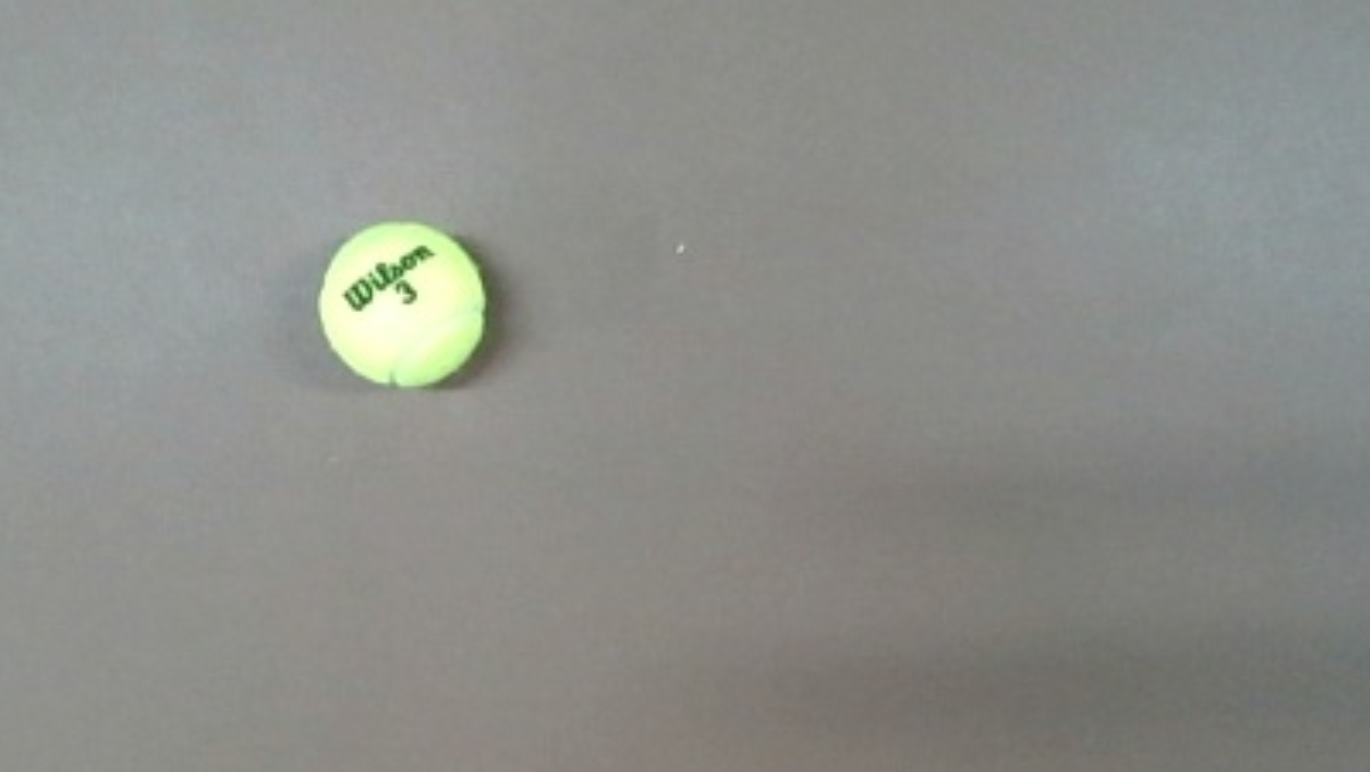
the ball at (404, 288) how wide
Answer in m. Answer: 0.07 m
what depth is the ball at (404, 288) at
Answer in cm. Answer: 53 cm
